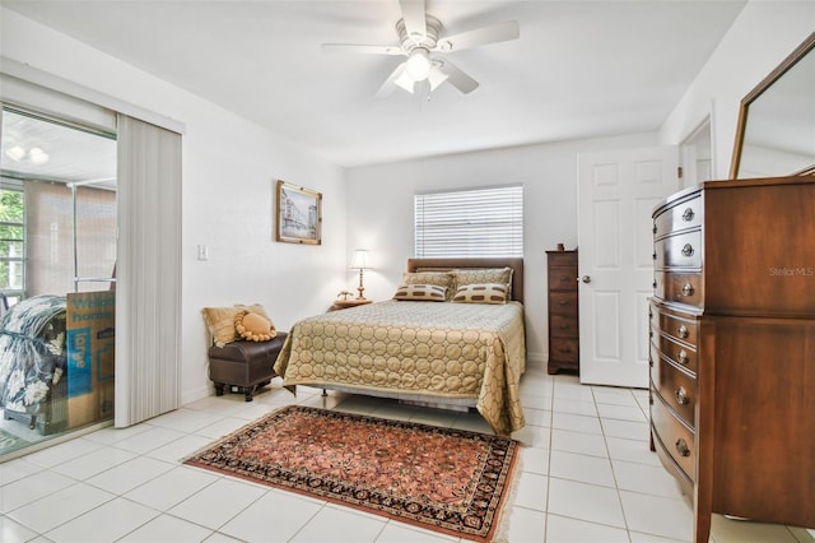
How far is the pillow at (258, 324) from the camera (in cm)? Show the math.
Edge pixels: (234, 326), (274, 326)
Real size ~ 33.7 cm
Size in pixels = 274 - 234 = 40 px
Focal length ~ 370 px
Depth = focal length * real size / size in pixels = 370 * 33.7 / 40 = 311.7 cm
